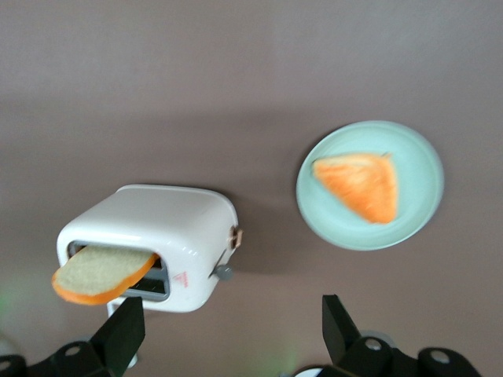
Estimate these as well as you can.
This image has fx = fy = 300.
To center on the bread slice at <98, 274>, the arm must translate left.
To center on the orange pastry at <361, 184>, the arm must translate right.
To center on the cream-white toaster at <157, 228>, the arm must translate left.
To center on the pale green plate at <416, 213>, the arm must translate right.
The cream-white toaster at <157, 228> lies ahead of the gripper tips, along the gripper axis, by 23.9 centimetres.
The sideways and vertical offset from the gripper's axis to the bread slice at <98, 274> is 18.5 centimetres left and 8.0 centimetres down.
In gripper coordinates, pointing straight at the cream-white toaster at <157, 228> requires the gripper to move down.
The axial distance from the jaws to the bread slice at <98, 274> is 20.9 centimetres.
